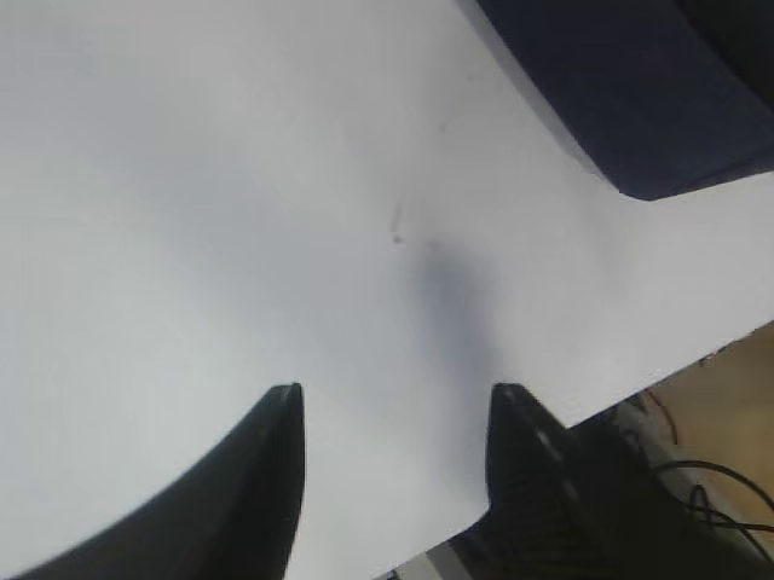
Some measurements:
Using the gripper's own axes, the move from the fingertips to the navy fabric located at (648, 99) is 12.4 cm to the right, 4.6 cm up and 20.4 cm forward.
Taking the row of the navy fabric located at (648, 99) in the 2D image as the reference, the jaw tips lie below it.
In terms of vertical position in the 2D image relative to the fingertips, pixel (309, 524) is further down.
